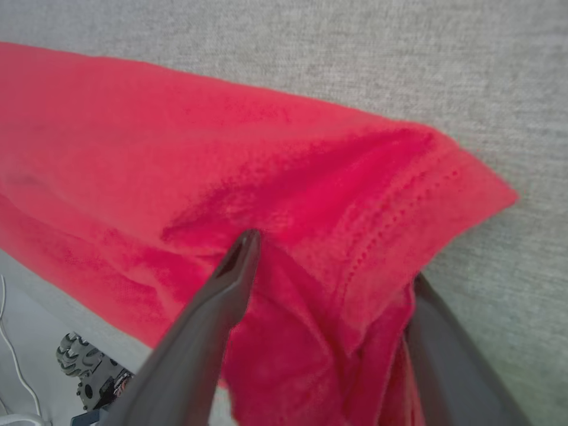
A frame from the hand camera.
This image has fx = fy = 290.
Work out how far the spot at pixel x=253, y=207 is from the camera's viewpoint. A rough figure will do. 11 cm
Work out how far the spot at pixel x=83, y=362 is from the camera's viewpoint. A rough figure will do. 53 cm
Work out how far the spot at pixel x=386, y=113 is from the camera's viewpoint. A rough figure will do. 9 cm
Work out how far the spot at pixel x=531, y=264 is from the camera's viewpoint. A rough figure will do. 7 cm
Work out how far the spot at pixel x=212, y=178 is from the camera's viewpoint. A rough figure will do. 11 cm
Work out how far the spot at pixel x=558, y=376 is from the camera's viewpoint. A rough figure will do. 7 cm
